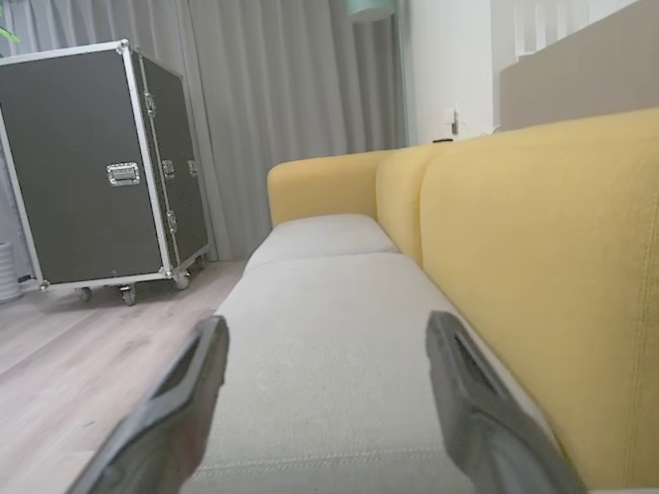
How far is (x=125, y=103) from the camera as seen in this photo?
243.7cm

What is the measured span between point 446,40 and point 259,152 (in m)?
1.710

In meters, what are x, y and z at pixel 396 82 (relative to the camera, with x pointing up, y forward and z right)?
(1.154, 3.558, 0.466)

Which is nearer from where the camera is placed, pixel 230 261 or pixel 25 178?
pixel 25 178

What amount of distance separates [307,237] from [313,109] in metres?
1.805

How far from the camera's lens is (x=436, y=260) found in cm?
134.1

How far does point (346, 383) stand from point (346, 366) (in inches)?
1.96

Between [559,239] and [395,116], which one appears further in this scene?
[395,116]

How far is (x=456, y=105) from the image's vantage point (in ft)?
7.104

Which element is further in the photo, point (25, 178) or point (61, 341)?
point (25, 178)

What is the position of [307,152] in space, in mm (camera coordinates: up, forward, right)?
(679, 3615, -160)

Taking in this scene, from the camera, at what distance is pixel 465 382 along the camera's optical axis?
0.085 metres

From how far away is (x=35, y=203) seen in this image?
2.508 meters

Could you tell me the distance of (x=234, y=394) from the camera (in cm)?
65.4

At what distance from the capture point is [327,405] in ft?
1.995

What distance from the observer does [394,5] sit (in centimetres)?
303.5

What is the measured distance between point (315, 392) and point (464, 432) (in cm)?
58.1
